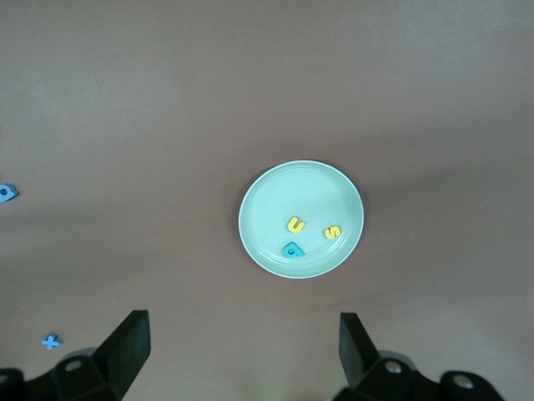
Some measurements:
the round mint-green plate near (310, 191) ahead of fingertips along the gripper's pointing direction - 35.7 centimetres
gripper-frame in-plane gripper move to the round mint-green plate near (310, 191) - right 8.0 centimetres; up 3.5 centimetres
